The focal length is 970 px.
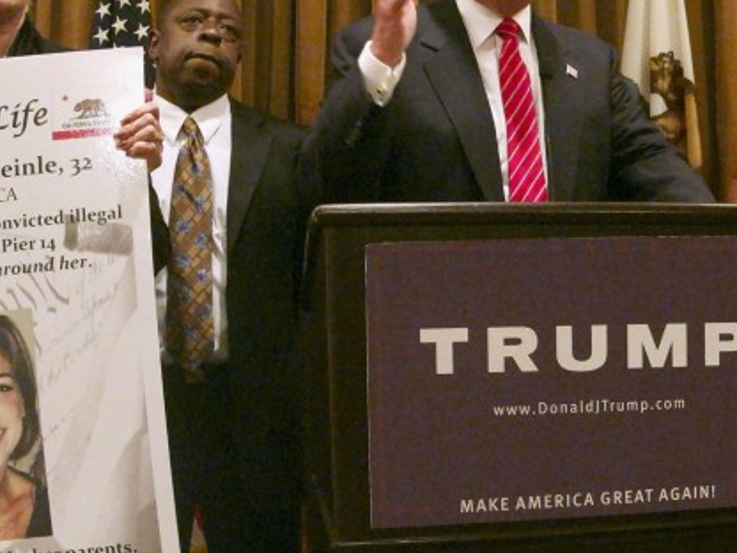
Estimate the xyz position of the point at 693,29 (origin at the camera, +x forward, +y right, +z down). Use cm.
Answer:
(295, 100, -75)

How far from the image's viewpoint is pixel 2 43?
160 centimetres

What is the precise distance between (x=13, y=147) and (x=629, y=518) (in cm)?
83

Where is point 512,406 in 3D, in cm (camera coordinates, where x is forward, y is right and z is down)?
(85, 13, 12)

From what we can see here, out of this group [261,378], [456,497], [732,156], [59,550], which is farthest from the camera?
[732,156]

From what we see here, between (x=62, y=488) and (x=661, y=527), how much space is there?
683 mm

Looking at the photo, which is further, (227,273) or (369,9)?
(369,9)

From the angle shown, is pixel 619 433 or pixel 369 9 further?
pixel 369 9

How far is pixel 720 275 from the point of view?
0.88 metres

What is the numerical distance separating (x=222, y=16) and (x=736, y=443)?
1408 millimetres

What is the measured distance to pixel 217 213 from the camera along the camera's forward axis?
180cm

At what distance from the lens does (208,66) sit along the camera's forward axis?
1.92 metres

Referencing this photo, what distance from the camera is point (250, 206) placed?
1768 millimetres

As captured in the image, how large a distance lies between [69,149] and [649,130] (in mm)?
836

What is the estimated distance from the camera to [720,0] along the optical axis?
291cm

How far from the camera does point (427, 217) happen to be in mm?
854

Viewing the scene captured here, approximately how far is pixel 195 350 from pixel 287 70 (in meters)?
1.33

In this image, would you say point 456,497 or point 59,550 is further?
point 59,550

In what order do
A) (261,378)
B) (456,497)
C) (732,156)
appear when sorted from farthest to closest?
1. (732,156)
2. (261,378)
3. (456,497)

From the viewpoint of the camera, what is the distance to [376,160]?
4.66 ft

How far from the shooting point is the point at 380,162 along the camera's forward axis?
56.0 inches

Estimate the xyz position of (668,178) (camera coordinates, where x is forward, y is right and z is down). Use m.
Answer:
(1.42, 0.45, -0.14)

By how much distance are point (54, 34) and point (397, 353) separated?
2348mm
